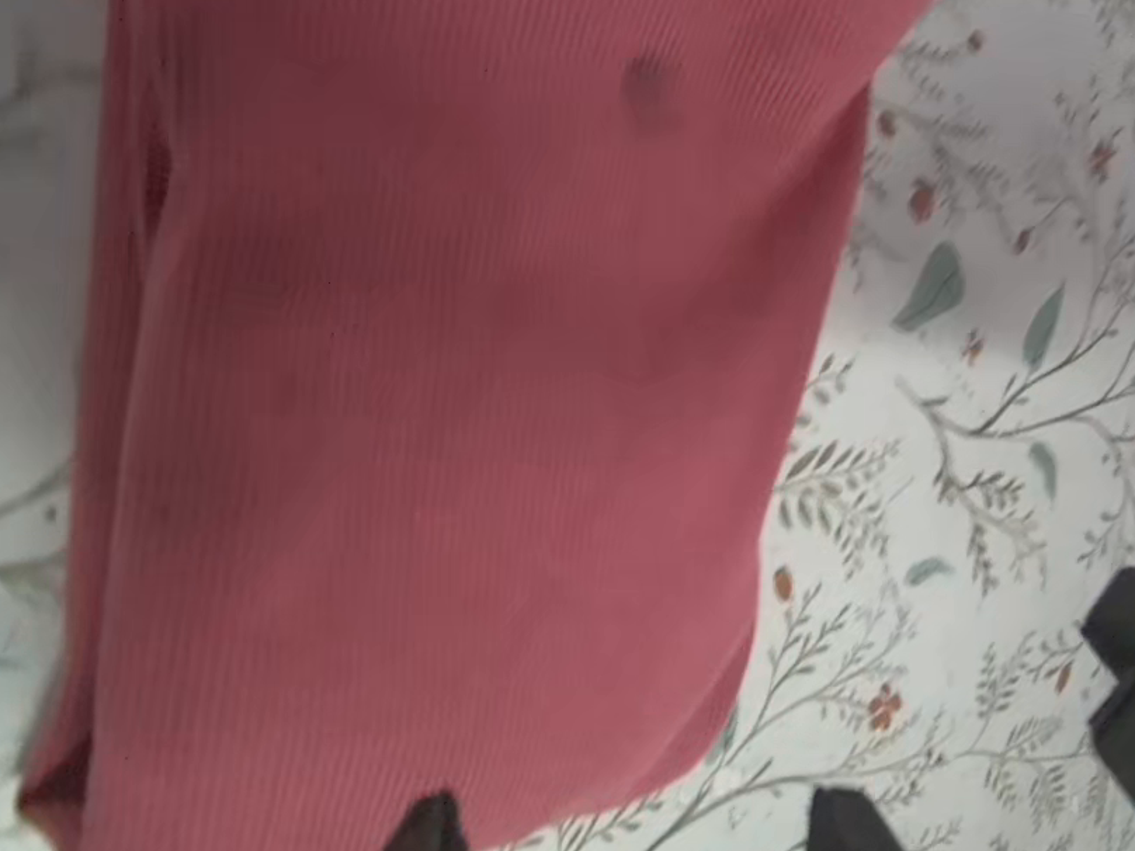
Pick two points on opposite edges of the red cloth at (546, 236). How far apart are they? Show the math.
Real span ≈ 13.0 cm
Opposite edges: (98, 189), (833, 267)
Span in the image = √((833 − 98)² + (267 − 189)²) = 739 px
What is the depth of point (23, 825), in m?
0.148
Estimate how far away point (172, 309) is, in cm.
12.4
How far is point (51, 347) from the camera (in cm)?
14.4
